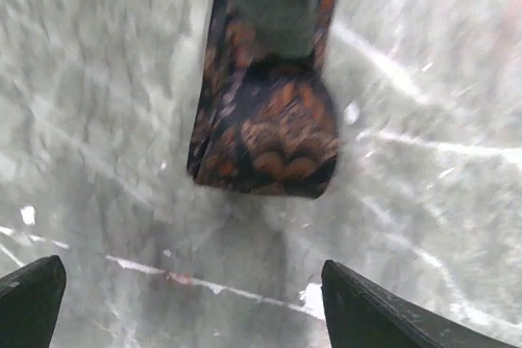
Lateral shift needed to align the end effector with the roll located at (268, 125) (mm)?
My estimate is 25 mm to the right.

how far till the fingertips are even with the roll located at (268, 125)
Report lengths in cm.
Close to 3.5 cm.

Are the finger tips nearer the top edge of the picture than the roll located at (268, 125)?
No.

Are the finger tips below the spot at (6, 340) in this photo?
No.

